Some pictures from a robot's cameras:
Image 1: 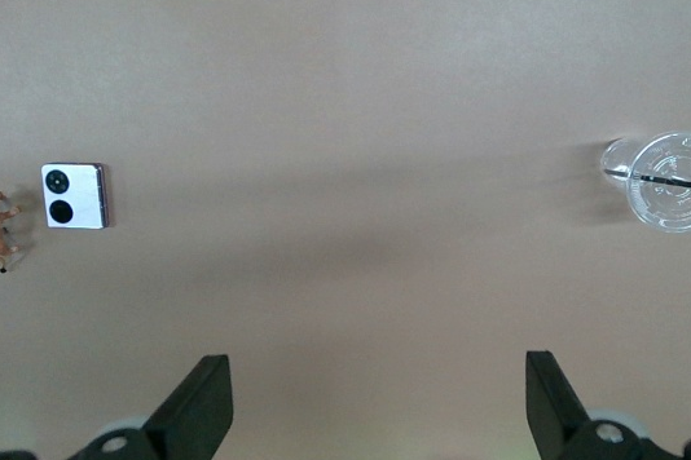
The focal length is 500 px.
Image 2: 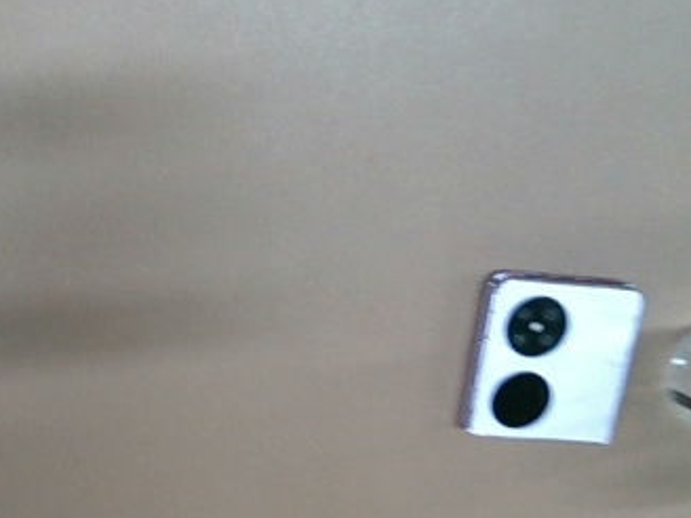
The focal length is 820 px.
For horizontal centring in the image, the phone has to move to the left.
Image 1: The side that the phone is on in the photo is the left.
